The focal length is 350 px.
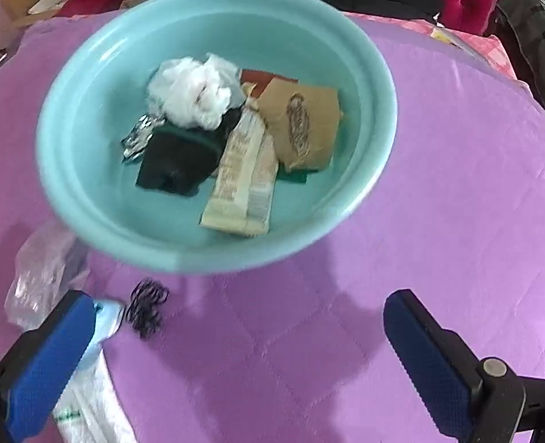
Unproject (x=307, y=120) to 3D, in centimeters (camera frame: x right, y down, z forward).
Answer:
(2.9, -7.8, 26.7)

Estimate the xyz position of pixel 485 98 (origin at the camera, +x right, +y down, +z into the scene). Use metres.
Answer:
(0.245, -0.132, 0.328)

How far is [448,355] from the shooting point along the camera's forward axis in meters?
0.08

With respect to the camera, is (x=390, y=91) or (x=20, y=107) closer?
(x=390, y=91)

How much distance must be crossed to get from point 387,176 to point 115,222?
8.96 inches

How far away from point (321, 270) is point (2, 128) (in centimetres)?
40.2

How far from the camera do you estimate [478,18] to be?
78.7 centimetres

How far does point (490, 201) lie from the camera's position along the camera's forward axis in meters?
0.28

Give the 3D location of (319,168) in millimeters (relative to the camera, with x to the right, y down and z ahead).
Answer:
(39, -44, 289)

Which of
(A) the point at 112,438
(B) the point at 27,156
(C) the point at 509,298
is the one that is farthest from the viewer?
(B) the point at 27,156

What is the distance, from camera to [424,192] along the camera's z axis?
29.2 cm

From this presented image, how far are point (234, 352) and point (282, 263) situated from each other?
0.08 metres

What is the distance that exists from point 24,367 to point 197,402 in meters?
0.20

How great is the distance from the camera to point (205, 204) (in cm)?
29.5

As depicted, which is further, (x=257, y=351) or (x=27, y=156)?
(x=27, y=156)

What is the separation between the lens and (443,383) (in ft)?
0.25

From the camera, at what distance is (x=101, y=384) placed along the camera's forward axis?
0.23m

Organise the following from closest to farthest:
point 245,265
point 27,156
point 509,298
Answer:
point 245,265 < point 509,298 < point 27,156

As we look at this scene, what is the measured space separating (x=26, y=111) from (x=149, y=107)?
19.0 cm

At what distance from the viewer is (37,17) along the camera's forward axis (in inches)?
30.28

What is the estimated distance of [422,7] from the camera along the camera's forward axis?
2.434 feet

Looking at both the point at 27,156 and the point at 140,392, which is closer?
the point at 140,392

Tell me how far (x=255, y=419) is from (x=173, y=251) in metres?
0.15
